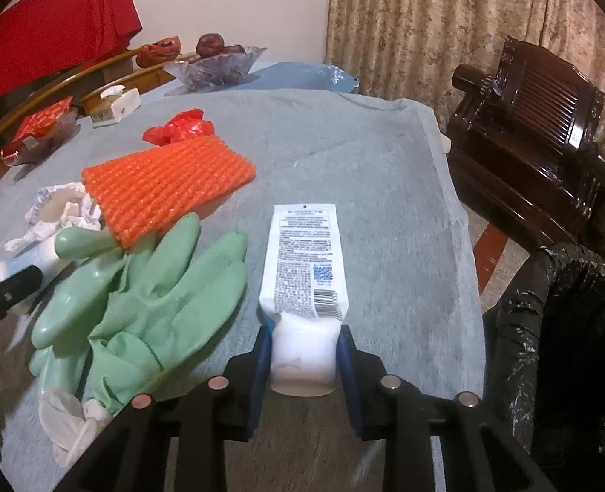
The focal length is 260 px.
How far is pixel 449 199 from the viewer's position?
0.555ft

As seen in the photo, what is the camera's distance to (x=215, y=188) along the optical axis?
0.182 metres

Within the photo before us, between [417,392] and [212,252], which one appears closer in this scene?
[417,392]

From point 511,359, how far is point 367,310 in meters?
0.083

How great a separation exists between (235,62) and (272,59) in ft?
5.607

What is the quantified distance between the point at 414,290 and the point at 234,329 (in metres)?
0.100

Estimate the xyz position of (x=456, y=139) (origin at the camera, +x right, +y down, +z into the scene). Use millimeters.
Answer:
(685, -494, 963)

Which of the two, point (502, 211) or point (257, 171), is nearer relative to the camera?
point (257, 171)

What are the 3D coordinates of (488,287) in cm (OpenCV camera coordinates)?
(65.4, 13.4, 74.4)

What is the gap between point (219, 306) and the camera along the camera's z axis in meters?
0.121

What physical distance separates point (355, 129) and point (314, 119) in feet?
0.189

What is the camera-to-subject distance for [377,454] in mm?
83

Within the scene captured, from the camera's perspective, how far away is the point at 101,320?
0.105 m

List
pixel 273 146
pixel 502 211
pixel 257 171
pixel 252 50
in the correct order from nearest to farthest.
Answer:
pixel 257 171 → pixel 273 146 → pixel 252 50 → pixel 502 211

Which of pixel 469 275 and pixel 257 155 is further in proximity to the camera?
pixel 257 155

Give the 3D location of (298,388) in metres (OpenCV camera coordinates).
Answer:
(-0.002, 0.060, 0.099)

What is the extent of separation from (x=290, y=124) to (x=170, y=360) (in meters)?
0.288

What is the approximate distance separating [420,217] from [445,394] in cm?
11.8

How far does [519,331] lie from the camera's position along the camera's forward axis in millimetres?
94

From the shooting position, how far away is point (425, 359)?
4.14 inches

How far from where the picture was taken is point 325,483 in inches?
2.94

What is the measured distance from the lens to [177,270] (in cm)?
13.6

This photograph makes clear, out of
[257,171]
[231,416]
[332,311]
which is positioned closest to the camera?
[231,416]
